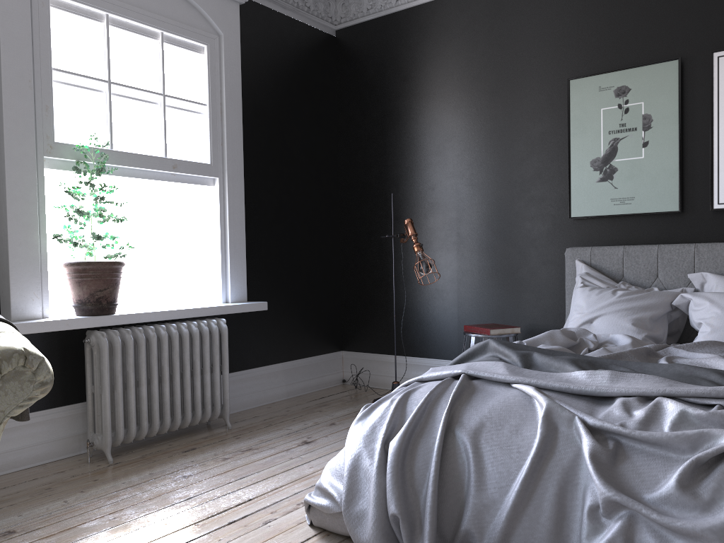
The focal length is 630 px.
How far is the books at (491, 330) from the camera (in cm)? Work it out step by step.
Opposite edges: (463, 329), (520, 329)
Physical span ≈ 43.1 cm
Span in the image = 520 − 463 = 57 px
Distance from the camera = focal length × physical span / span in the image = 630 × 43.1 / 57 = 476.4 cm
